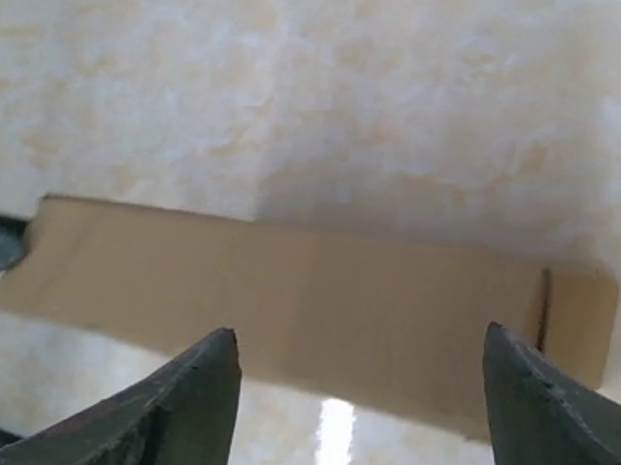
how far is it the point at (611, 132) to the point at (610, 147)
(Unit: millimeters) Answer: 9 millimetres
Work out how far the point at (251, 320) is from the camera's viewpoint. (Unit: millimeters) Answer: 256 millimetres
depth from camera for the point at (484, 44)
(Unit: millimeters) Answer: 423 millimetres
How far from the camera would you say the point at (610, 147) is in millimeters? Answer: 375 millimetres
